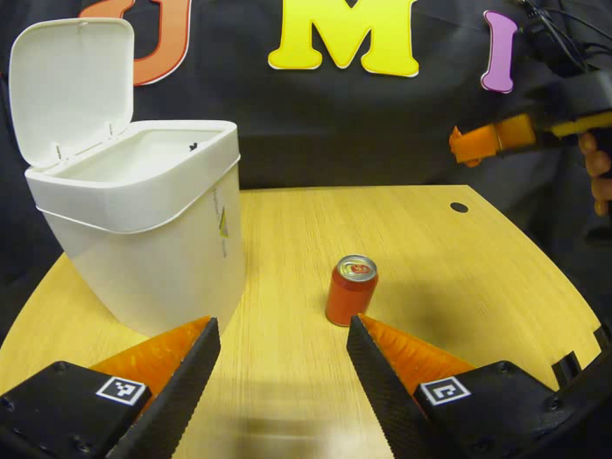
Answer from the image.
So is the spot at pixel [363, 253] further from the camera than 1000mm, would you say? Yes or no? no
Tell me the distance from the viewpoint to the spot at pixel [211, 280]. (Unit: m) 0.301m.
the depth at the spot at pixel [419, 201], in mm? The spot at pixel [419, 201] sits about 704mm away.
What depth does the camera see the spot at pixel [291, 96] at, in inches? I'd say 21.0in.
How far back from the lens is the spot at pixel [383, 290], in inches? The camera is 17.7in from the spot at pixel [383, 290].
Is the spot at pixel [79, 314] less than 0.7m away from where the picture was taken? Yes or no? yes
